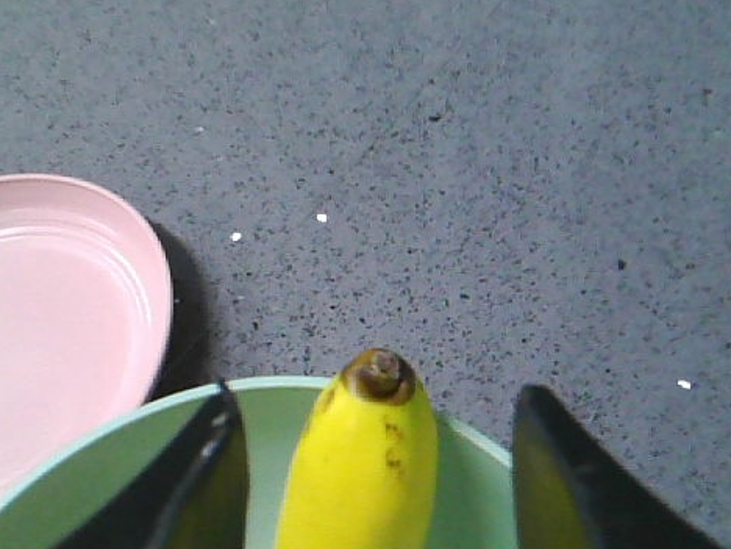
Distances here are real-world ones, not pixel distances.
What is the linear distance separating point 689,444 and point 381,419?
165 millimetres

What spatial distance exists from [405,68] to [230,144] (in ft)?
0.363

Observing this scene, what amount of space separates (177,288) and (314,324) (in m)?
0.072

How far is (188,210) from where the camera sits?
395 millimetres

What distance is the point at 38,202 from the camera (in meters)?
0.383

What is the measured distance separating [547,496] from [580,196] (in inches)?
11.73

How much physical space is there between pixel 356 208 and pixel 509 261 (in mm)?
82

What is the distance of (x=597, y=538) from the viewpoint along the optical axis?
2.94 inches

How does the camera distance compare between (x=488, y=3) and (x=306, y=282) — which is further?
(x=488, y=3)

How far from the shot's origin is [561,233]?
1.167ft

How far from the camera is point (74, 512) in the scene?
0.220 meters

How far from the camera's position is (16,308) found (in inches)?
14.35

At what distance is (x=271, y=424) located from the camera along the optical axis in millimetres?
225

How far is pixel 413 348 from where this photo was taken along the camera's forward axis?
331mm

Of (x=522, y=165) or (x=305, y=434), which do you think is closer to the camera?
(x=305, y=434)

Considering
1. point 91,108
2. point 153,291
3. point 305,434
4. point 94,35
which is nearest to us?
point 305,434

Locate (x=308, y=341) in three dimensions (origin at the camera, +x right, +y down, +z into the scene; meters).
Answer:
(-0.025, 0.030, 0.340)

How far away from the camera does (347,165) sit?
1.310 ft

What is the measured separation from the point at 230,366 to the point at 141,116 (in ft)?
0.611

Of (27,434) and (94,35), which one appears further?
(94,35)

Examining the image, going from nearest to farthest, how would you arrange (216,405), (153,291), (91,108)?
(216,405) < (153,291) < (91,108)

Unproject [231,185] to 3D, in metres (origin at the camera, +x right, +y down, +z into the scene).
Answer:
(-0.071, -0.047, 0.402)

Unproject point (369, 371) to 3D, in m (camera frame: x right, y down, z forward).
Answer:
(0.001, 0.023, 0.184)
